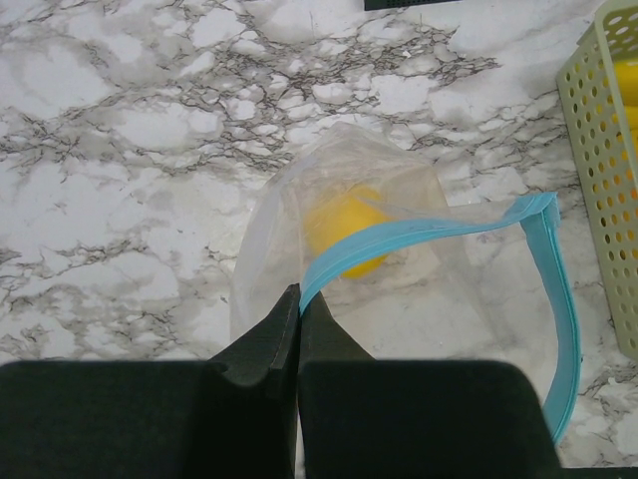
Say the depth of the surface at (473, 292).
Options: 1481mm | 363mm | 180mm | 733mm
363mm
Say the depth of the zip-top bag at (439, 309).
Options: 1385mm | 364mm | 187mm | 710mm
364mm
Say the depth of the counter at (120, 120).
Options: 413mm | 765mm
413mm
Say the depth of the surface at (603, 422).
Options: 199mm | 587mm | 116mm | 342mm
342mm
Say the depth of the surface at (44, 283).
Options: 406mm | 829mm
406mm
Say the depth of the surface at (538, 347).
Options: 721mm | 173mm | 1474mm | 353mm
353mm
